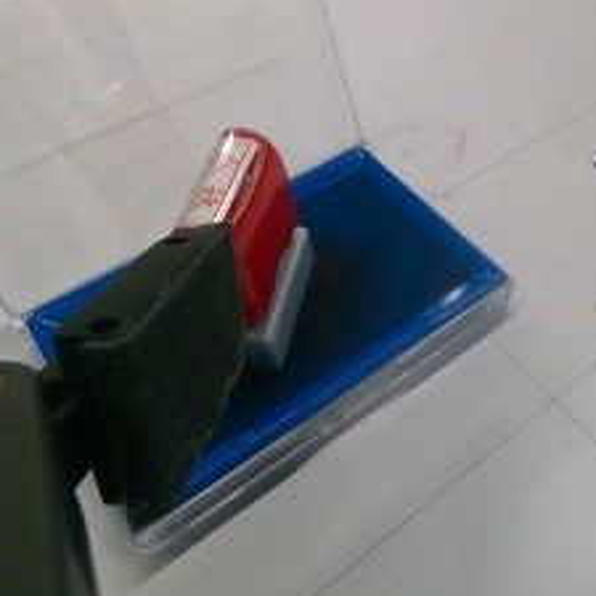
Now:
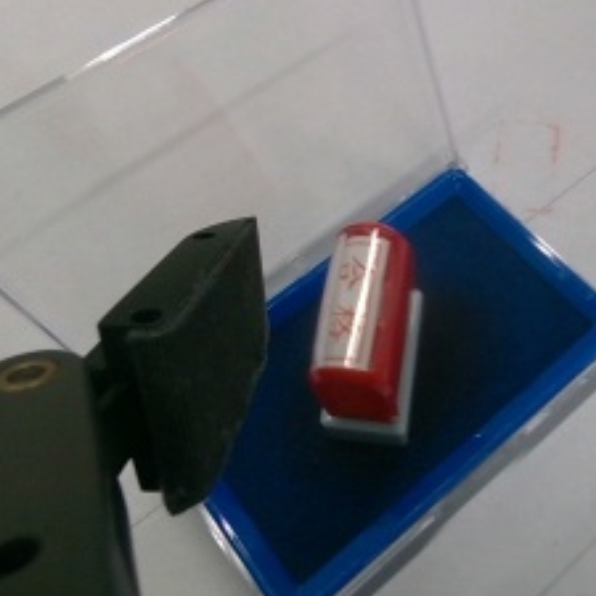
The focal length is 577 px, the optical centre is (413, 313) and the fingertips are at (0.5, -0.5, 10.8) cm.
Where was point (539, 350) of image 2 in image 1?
[420, 295]
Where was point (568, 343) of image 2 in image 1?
[448, 290]
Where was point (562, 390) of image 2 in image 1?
[437, 330]
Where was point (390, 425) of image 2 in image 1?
[257, 333]
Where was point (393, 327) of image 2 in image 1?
[265, 232]
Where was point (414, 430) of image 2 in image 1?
[290, 356]
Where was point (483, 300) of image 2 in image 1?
[373, 253]
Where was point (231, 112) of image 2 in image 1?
[172, 108]
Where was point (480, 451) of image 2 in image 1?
[352, 374]
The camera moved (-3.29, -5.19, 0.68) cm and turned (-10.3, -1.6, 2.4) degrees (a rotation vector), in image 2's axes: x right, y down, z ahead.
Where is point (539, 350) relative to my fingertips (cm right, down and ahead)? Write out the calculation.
In image 1: (420, 295)
Lens distortion: small
Corrected for the turn = (420, 295) rotated by (10.3, 1.6, -2.4) degrees = (434, 189)
Parallax in y = 189 - 350 = -161 px
Pixels from centre = 189 - 313 = -124 px
Depth = (focal length * move down - pixels from centre * move ahead) / parallax = (577 * (-5.19) - (-124) * 0.68) / (-161) = (-2994.63 - (-84.32)) / (-161) = -2910.31 / (-161) = 18.1 cm
Right of the camera = (x - centre x) * depth / focal length = (539 - 413) * 18.1 / 577 = 4.0 cm
Down from the camera = (y - centre y) * depth / focal length = (350 - 313) * 18.1 / 577 = 1.2 cm
From the fingertips = (right, down, depth) - fingertips = (4.0, 1.2, 18.1) - (0.5, -0.5, 10.8) = (3.5, 1.7, 7.3) cm
Between the fingers? no
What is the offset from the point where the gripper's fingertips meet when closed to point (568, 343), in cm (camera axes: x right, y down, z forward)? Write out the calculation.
In image 1: (448, 290)
Lens distortion: small
Corrected for the turn = (448, 290) rotated by (10.3, 1.6, -2.4) degrees = (462, 182)
Parallax in y = 182 - 343 = -161 px
Pixels from centre = 182 - 313 = -131 px
Depth = (focal length * move down - pixels from centre * move ahead) / parallax = (577 * (-5.19) - (-131) * 0.68) / (-161) = (-2994.63 - (-89.08)) / (-161) = -2905.55 / (-161) = 18.0 cm
Right of the camera = (x - centre x) * depth / focal length = (568 - 413) * 18.0 / 577 = 4.8 cm
Down from the camera = (y - centre y) * depth / focal length = (343 - 313) * 18.0 / 577 = 0.9 cm
From the fingertips = (right, down, depth) - fingertips = (4.8, 0.9, 18.0) - (0.5, -0.5, 10.8) = (4.3, 1.4, 7.2) cm
Between the fingers? no
